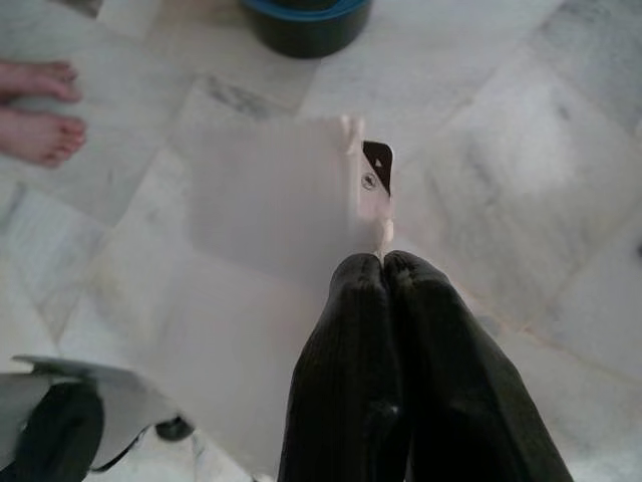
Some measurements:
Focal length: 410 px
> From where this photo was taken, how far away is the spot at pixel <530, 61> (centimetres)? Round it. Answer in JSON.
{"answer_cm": 70}
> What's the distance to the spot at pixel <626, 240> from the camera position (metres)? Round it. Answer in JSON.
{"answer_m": 0.67}
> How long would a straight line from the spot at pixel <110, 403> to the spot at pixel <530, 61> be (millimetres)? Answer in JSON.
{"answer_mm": 795}
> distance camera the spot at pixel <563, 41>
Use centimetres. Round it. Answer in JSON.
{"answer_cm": 71}
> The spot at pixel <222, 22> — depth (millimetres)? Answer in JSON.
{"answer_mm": 758}
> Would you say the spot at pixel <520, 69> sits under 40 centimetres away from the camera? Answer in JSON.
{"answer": false}
